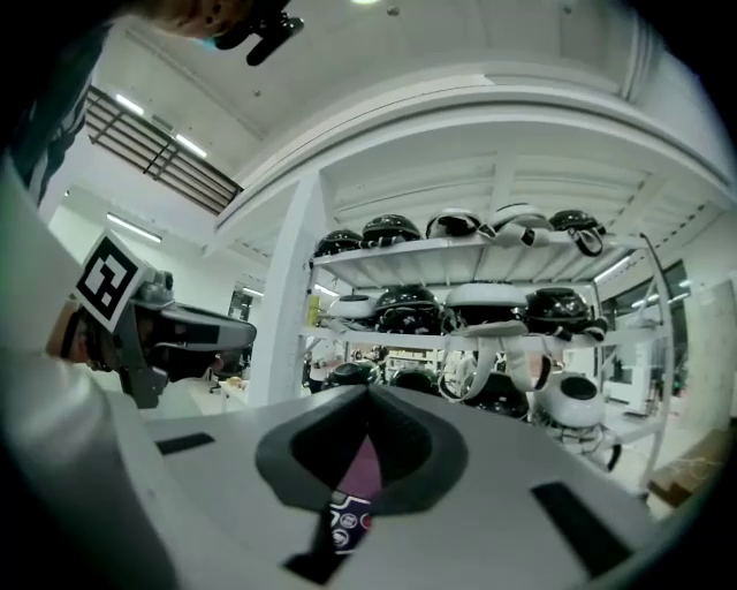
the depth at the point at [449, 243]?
approximately 0.688 meters
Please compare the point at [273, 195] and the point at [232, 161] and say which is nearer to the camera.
the point at [273, 195]
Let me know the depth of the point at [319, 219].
approximately 1.169 meters
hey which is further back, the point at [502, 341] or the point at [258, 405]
the point at [258, 405]
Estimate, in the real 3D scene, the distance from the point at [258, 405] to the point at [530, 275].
approximately 1.850 meters
